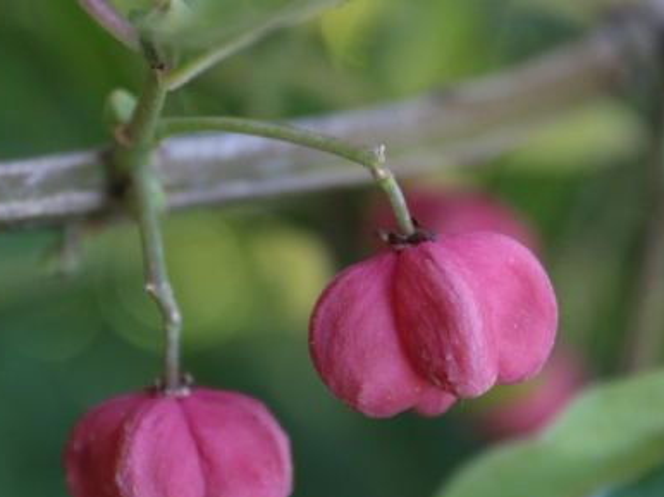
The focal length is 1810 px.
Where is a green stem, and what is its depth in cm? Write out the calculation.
Pixel: (150, 212)
Edges: (143, 43), (174, 394)
Span in pixels = sqrt((174 - 143)^2 + (394 - 43)^2) = 352 px
Physical span: about 1.8 cm
Depth = focal length * physical span / span in pixels = 1810 * 1.8 / 352 = 9.3 cm
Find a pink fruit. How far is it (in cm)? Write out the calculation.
Pixel: (434, 324)
Edges: (312, 356), (553, 291)
Span in pixels = sqrt((553 - 312)^2 + (356 - 291)^2) = 250 px
Physical span: about 1.2 cm
Depth = focal length * physical span / span in pixels = 1810 * 1.2 / 250 = 8.7 cm
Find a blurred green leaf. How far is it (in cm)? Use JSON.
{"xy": [561, 475], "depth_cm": 12.2}
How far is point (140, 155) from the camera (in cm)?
9.7
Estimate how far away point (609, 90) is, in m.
0.15
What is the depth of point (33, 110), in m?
0.16
